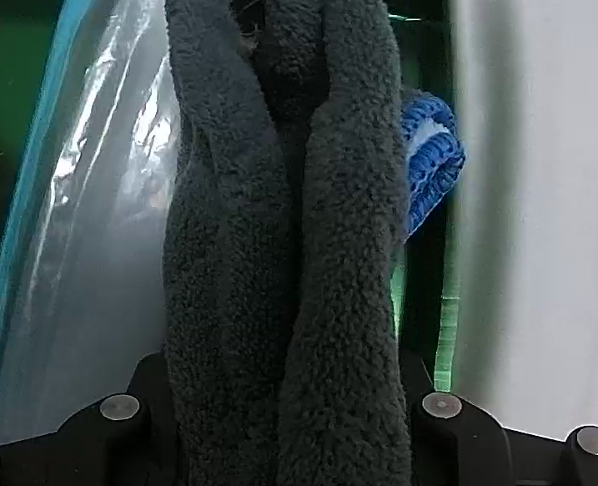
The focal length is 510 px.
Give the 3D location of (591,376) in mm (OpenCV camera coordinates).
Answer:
(95, 46, 145)

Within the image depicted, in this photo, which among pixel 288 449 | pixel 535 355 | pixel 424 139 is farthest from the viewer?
pixel 535 355

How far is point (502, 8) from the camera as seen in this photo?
173 mm

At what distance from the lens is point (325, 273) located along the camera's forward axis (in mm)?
70

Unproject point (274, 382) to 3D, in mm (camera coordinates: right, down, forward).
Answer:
(-3, 20, 72)

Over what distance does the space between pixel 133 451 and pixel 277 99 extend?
0.063m

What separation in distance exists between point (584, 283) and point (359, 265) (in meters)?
0.120

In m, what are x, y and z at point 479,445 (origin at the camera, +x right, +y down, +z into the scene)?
(0.027, 0.031, 0.070)

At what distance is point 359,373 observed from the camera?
0.065 m

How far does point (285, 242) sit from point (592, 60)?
6.70 inches

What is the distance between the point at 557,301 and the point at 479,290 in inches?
1.12

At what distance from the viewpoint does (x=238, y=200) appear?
73 millimetres

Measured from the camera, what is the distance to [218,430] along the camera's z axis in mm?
70

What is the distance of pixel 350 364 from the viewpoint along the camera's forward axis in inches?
2.58

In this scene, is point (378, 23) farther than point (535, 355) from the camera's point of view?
No

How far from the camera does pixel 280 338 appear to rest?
0.073 m

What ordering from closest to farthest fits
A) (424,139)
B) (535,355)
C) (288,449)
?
(288,449) < (424,139) < (535,355)

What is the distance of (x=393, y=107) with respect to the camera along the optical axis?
7.9 centimetres

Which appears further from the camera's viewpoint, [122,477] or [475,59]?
[475,59]

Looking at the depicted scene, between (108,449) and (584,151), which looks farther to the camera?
(584,151)

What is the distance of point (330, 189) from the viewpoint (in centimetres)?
7.2

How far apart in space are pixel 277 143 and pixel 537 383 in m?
0.119

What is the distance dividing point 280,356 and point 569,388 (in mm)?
118
